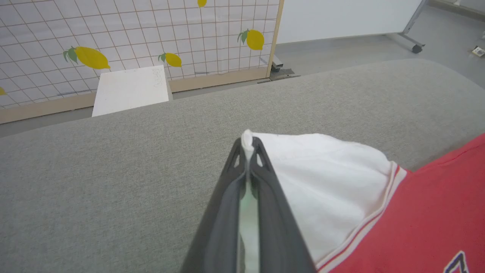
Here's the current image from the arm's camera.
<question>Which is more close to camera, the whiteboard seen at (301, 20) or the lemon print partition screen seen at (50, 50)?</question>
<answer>The lemon print partition screen</answer>
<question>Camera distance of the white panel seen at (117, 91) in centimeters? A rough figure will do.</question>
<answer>59 cm</answer>
